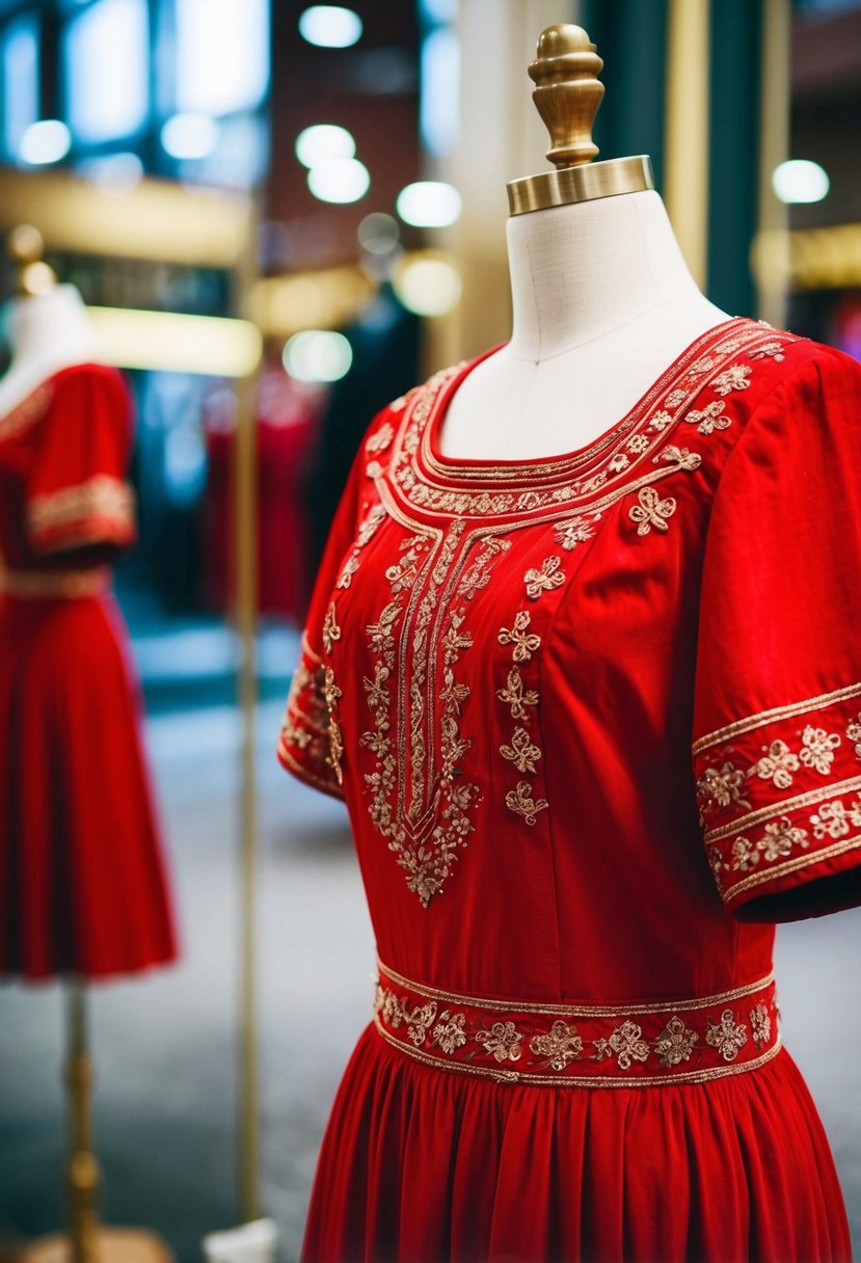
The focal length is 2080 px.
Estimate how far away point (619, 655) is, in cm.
120.7
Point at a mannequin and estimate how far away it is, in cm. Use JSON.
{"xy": [580, 299], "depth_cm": 132.5}
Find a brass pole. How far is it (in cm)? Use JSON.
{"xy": [249, 772], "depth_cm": 240.7}
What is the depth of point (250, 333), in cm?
235.6
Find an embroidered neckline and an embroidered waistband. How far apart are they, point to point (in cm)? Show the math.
Embroidered neckline: pixel (571, 467), depth ≈ 126.8 cm
Embroidered waistband: pixel (582, 1033), depth ≈ 124.3 cm
Offset in the image plane ≈ 33.9 cm
Depth offset = 126.8 - 124.3 = 2.5 cm
Total distance = sqrt(offset in the image plane^2 + depth offset^2) = sqrt(33.9^2 + 2.5^2) = 34.0 cm
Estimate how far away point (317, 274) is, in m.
2.426
